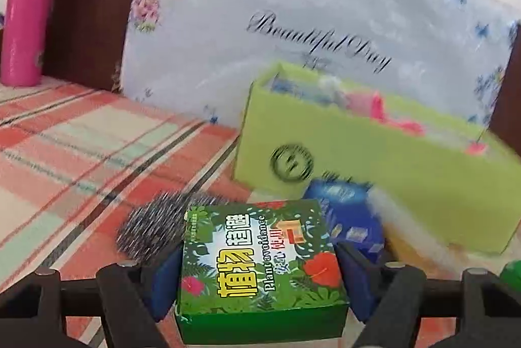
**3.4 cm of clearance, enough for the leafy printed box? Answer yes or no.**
No

